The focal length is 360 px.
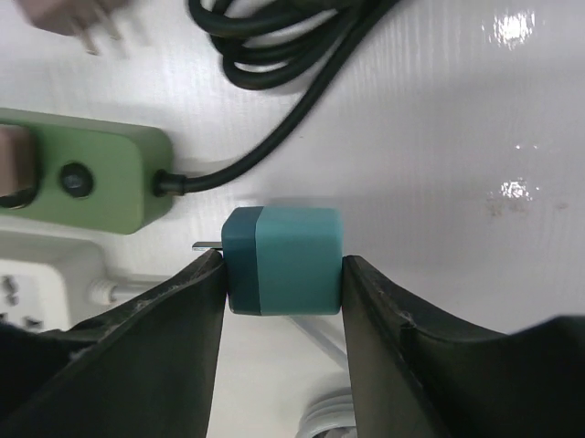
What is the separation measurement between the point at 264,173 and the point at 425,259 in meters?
0.09

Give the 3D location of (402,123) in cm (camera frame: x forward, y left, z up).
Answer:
(15.7, -4.9, 4.1)

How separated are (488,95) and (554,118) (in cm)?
2.9

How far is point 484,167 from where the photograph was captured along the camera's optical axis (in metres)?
0.16

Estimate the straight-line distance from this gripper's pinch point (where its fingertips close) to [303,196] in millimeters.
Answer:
37

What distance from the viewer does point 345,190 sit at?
6.66 inches

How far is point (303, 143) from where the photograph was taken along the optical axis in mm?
165

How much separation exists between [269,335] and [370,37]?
0.16 meters

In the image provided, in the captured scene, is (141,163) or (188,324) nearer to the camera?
(188,324)

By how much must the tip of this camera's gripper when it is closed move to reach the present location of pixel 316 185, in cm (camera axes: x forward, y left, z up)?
(2.1, -1.5, 3.3)

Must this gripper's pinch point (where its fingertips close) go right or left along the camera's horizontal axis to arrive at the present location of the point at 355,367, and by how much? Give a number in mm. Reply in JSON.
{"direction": "right", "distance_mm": 24}

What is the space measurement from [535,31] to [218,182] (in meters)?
0.14

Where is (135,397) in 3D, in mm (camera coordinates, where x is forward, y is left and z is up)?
(65, 28, -33)

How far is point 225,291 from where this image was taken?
143 mm

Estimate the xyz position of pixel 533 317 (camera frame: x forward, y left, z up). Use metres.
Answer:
(0.176, -0.121, -0.050)

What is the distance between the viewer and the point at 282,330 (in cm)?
19.7

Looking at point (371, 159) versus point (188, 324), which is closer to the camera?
point (188, 324)

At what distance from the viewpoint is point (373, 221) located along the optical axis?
0.564 feet

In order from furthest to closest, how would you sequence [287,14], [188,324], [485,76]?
[485,76] → [287,14] → [188,324]

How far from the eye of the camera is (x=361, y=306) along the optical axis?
107 millimetres

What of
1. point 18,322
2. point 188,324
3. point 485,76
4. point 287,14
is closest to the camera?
point 188,324

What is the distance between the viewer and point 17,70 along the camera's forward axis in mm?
172

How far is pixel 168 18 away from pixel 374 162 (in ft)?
0.36

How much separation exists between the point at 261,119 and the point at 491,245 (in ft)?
0.40

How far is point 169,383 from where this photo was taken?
8.1 cm

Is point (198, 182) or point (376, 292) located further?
point (198, 182)

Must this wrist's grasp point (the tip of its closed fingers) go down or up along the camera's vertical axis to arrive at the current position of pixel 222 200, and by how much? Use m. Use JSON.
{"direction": "up", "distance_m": 0.027}
